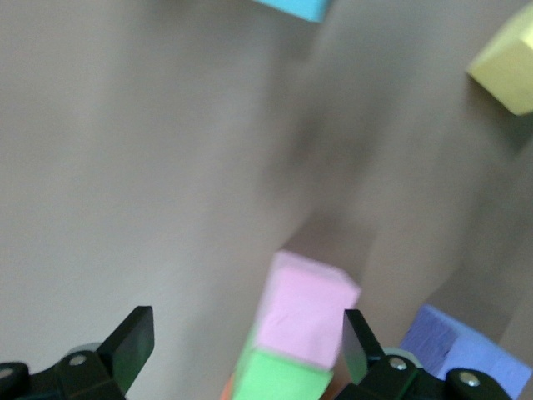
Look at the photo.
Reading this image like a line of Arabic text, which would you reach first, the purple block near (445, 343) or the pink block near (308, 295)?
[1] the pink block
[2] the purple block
[2] the purple block
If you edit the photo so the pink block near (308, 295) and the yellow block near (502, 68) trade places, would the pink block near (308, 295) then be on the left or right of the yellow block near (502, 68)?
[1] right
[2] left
[1] right
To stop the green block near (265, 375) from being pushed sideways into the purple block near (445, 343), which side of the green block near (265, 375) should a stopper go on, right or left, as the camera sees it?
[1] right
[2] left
[1] right
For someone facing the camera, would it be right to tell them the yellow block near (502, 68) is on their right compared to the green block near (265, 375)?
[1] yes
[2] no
[2] no
